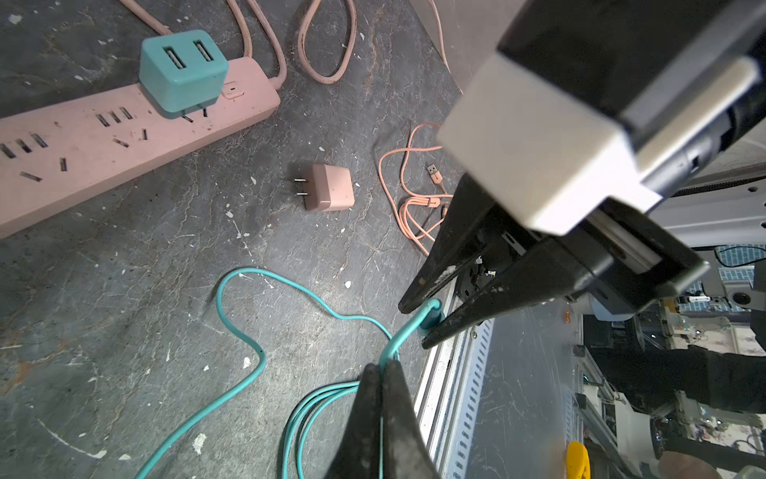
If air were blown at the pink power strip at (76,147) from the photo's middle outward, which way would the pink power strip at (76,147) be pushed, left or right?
left
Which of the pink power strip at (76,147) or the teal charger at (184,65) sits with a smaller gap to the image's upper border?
the teal charger
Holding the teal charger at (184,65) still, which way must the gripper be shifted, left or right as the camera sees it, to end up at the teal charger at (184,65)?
left
